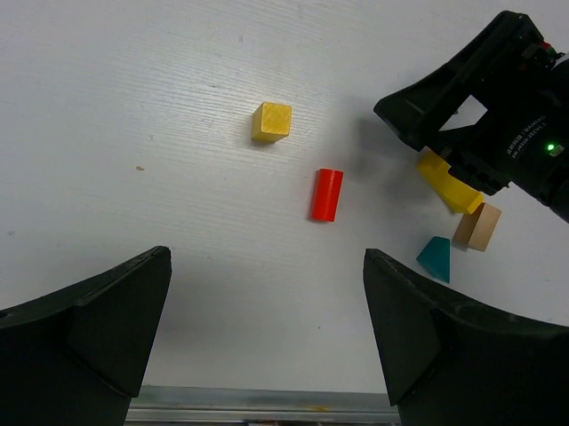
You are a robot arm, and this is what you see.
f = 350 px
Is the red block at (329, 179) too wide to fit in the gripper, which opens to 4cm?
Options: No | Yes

No

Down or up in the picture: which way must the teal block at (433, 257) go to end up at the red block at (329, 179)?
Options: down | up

up

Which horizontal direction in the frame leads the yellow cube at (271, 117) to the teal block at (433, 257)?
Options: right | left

right

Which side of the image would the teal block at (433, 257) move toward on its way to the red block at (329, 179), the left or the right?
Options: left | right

left

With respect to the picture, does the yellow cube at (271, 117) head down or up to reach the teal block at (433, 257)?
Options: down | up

down

